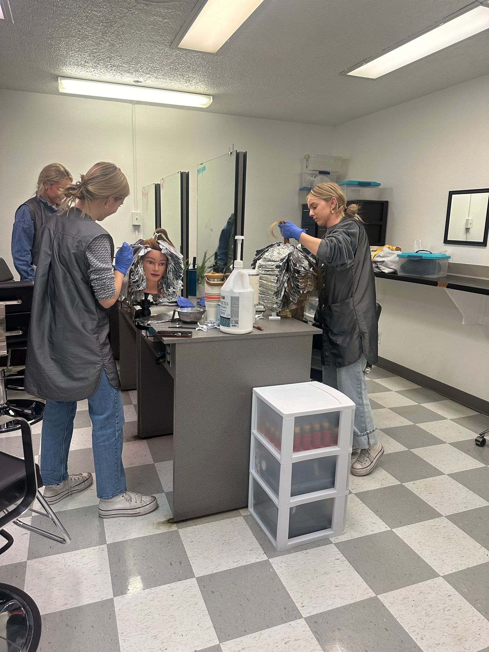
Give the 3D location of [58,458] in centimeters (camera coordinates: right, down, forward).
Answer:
(-83, 59, 200)

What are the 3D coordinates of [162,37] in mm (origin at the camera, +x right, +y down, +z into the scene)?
(-500, -1748, 2719)

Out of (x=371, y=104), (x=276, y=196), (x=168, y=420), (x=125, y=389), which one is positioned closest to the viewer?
(x=168, y=420)

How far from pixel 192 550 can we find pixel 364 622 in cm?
67

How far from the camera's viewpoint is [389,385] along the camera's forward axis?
3809 mm

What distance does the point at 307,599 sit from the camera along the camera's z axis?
1.54 metres

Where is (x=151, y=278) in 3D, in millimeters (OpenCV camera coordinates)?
(-482, -247, 2326)

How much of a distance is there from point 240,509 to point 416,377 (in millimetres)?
2422

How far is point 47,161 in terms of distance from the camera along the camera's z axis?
13.6 ft

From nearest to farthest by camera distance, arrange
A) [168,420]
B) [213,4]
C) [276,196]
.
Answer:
[213,4], [168,420], [276,196]

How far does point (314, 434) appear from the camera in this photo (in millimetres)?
1741

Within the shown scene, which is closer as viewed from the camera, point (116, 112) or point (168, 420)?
point (168, 420)

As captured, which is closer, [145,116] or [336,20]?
[336,20]

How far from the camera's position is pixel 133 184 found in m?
4.45

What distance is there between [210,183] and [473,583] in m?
2.71

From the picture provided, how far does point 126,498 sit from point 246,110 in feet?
12.5

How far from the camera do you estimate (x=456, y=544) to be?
1846 millimetres

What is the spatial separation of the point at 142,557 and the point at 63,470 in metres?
0.60

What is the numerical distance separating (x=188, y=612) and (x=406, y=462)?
153 cm

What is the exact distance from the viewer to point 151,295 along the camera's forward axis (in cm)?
241

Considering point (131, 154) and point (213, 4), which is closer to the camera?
point (213, 4)

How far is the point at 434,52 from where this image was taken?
111 inches

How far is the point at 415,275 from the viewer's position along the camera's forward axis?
3.49 meters
